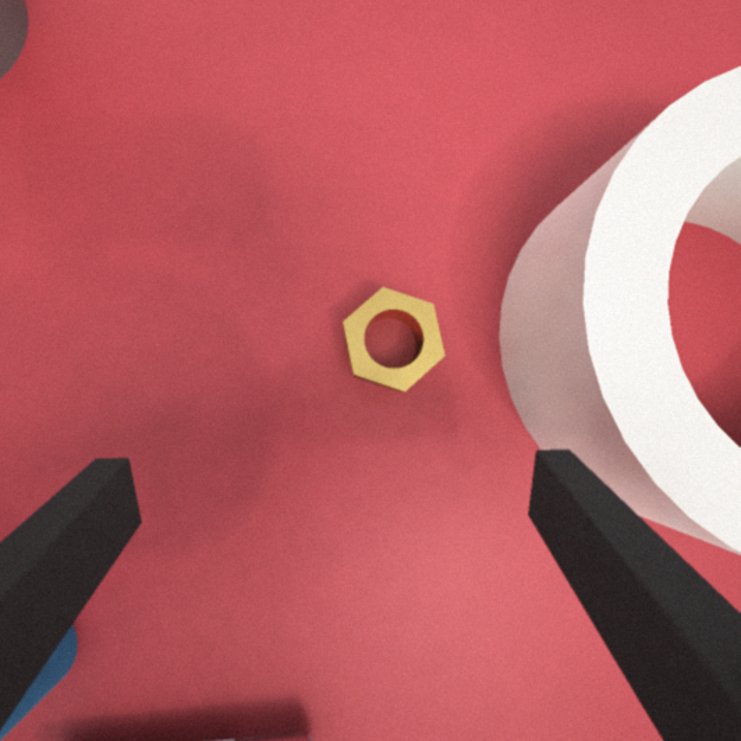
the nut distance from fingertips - 5.6 cm.
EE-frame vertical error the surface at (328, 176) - 6.4 cm up.
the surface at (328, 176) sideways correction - 0.3 cm to the left.
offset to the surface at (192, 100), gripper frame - 4.6 cm to the left, 8.7 cm up, 8.3 cm forward.
